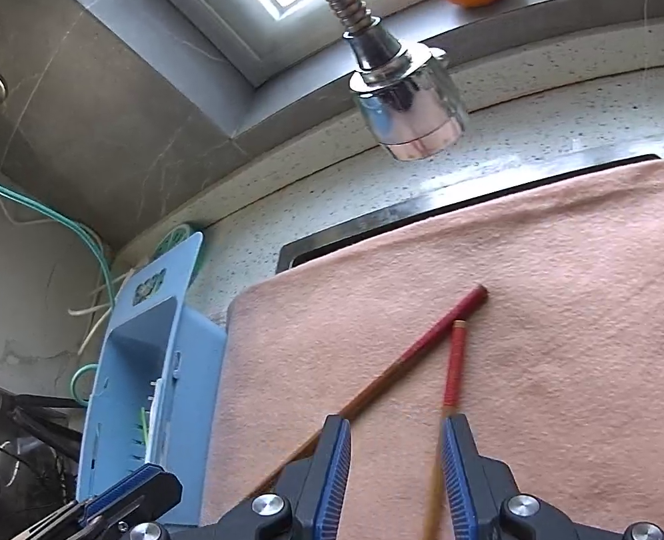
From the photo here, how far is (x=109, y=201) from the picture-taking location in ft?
1.797

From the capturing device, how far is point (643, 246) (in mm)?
165

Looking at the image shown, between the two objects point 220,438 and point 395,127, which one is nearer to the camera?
point 395,127

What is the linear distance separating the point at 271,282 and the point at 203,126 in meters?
0.221

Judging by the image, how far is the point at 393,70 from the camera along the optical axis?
0.172 meters

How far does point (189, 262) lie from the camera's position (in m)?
0.340

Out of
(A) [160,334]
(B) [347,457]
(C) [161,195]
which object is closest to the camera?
(B) [347,457]

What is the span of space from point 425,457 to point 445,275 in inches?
4.16

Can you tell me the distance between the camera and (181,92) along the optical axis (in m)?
0.393

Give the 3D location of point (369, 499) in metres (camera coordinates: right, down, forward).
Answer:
(0.017, 0.121, 0.193)

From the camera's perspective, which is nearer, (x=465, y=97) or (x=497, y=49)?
(x=497, y=49)

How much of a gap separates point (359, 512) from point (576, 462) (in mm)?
116

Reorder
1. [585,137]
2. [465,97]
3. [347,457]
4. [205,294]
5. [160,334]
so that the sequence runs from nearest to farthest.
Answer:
1. [347,457]
2. [585,137]
3. [465,97]
4. [160,334]
5. [205,294]

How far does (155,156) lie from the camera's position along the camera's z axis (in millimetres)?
471

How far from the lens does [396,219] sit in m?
0.337

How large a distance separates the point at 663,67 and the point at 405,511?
1.370ft

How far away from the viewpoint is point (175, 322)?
30.7 cm

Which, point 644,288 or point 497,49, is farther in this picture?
point 497,49

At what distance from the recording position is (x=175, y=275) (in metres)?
0.349

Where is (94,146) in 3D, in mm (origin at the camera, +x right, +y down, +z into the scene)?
(-313, -166, 456)

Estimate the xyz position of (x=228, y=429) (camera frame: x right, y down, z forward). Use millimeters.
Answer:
(-80, 114, 282)

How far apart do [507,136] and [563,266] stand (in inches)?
6.85

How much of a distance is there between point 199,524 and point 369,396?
0.591ft
